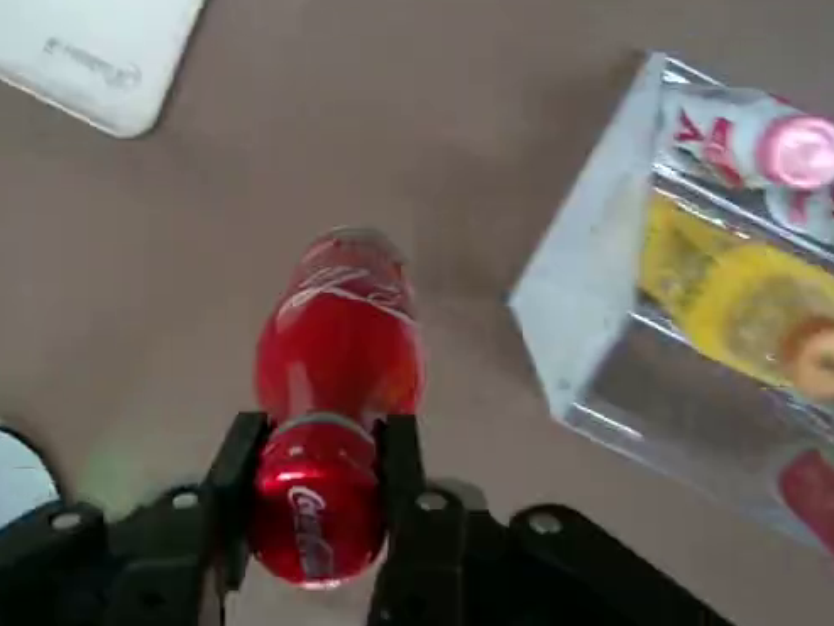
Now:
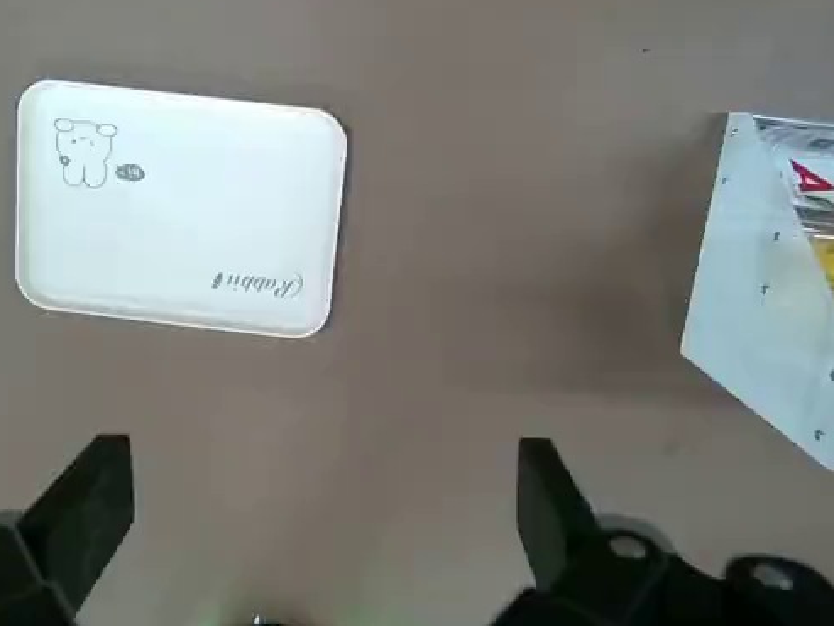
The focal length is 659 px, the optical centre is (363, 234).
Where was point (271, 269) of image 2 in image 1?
[110, 51]
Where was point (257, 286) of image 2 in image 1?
[91, 66]
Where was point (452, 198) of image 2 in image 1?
[323, 42]
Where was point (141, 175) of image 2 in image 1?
out of view
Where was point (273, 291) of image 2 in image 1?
[105, 77]
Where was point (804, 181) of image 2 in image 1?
[681, 130]
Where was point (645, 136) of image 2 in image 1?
[550, 46]
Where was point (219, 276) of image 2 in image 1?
[53, 41]
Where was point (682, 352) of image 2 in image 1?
[508, 298]
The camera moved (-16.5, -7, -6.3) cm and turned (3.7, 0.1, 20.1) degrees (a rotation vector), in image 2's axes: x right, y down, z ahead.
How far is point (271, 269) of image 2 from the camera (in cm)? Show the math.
Match in image 1: (110, 51)
Lens distortion: small
With the camera's turn undone = (110, 51) rotated by (-3.7, -0.1, -20.1) degrees = (72, 192)
Disparity in x = 72 - 271 = -199 px
Pixels from centre = 72 - 363 = -291 px
Depth = (focal length * move right - pixels from centre * move ahead) / disparity = (659 * (-16.5) - (-291) * (-6.3)) / (-199) = (-10873.5 - 1833.3) / (-199) = -12706.8 / (-199) = 63.9 cm
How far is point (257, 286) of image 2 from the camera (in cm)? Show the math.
Match in image 1: (91, 66)
Lens distortion: small
With the camera's turn undone = (91, 66) rotated by (-3.7, -0.1, -20.1) degrees = (59, 212)
Disparity in x = 59 - 257 = -198 px
Pixels from centre = 59 - 363 = -304 px
Depth = (focal length * move right - pixels from centre * move ahead) / disparity = (659 * (-16.5) - (-304) * (-6.3)) / (-198) = (-10873.5 - 1915.2) / (-198) = -12788.7 / (-198) = 64.6 cm
